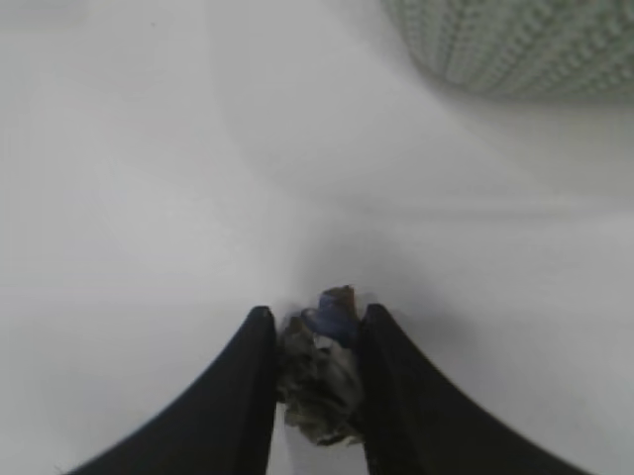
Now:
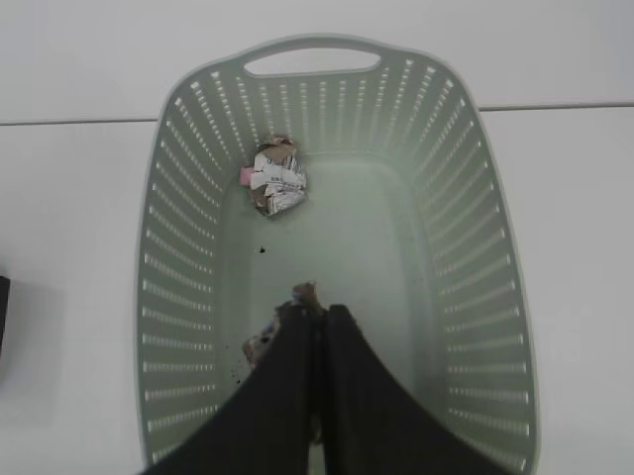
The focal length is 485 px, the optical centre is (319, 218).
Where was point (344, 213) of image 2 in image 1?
out of view
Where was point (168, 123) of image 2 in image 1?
out of view
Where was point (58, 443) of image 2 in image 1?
[94, 50]
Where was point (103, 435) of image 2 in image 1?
[171, 39]
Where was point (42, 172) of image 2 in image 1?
out of view
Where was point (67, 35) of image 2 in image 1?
out of view
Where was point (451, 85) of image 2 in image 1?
out of view
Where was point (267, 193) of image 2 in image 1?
out of view
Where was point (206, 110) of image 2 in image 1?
out of view
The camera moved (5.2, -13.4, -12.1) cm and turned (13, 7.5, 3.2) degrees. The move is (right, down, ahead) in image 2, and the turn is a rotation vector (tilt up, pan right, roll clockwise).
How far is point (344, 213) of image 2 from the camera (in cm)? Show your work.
In image 1: out of view, so can't triangulate
Depth: about 30.4 cm
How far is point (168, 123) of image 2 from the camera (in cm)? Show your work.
In image 1: out of view, so can't triangulate
Depth: about 23.2 cm
